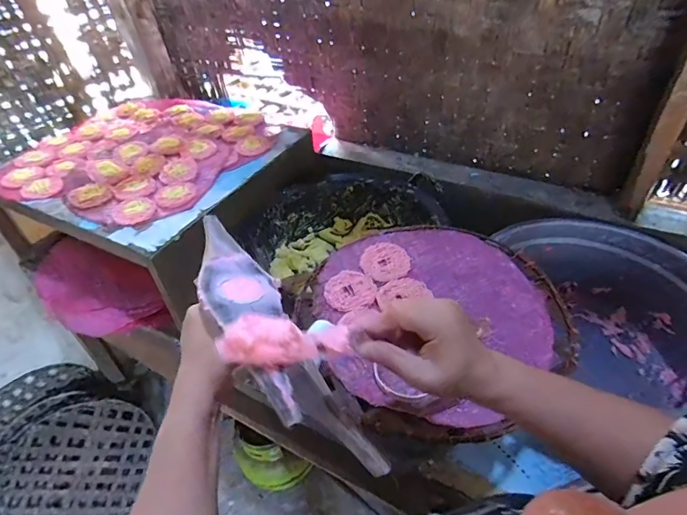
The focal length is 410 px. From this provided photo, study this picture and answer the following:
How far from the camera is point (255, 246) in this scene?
88.2 cm

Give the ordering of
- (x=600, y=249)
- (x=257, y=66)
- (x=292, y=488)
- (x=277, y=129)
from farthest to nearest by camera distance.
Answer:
(x=257, y=66), (x=292, y=488), (x=277, y=129), (x=600, y=249)

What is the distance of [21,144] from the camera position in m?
1.19

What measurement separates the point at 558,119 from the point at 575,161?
111mm

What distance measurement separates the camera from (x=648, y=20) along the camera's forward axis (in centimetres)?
75.5

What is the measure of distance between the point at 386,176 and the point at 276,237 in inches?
11.64

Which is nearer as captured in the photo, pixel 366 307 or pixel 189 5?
pixel 366 307

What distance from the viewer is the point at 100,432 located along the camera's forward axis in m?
1.35

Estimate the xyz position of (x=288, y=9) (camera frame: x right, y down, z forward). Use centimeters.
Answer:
(-14.8, -66.7, 111.0)

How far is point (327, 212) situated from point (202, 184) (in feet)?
1.02

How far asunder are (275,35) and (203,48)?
1.019ft

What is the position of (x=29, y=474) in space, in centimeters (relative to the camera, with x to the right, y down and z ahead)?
(-92.8, 64.2, 122.1)

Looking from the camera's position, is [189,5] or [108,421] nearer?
[189,5]

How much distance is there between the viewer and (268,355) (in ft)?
0.93

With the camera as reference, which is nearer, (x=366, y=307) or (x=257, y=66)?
(x=366, y=307)

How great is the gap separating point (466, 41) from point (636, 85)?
13.91 inches

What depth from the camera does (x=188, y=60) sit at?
1393mm

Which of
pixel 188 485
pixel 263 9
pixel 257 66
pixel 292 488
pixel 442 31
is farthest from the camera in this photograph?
pixel 257 66

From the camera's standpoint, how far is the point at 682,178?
0.90 meters

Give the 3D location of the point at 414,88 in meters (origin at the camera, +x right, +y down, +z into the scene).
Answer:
(0.180, -0.427, 1.046)

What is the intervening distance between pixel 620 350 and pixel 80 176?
1.15 meters

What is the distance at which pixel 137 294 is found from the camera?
3.106ft

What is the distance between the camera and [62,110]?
1.26 metres
